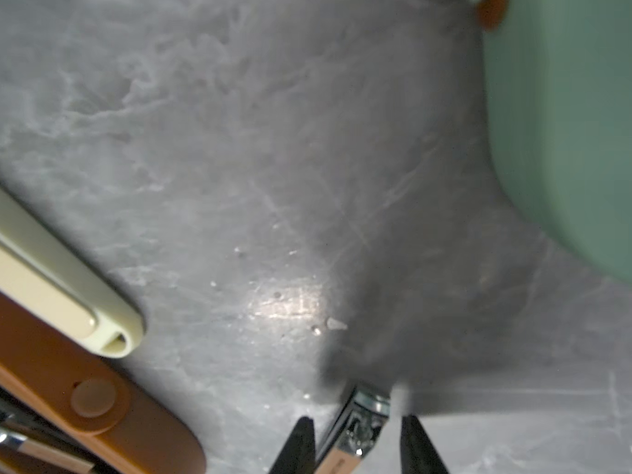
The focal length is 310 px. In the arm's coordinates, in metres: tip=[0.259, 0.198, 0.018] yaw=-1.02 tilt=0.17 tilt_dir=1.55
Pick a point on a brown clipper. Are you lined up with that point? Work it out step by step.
Brown clipper: at (343, 461)
Spot straight below the gripper: (345, 410)
Offset right in the picture ≈ 0.000 m
Offset up in the picture ≈ -0.020 m
Picture right, in the arm's axes = (cos(yaw), sin(yaw)) = (cos(-1.02), sin(-1.02)) = (0.523, -0.852)
Picture up, in the arm's axes = (-sin(yaw), cos(yaw)) = (0.852, 0.523)
Move = offset right · picture right + offset up · picture up = 0.000 · (0.523, -0.852) + (-0.020) · (0.852, 0.523) = (-0.017, -0.010) m
New position = tip + move = (0.259, 0.198) + (-0.017, -0.010) = (0.242, 0.188) m
Length of the move = √((-0.017)² + (-0.010)²) = 0.01972 m
Lined up (within 0.02 m)? 0.01972 < 0.02, so yes
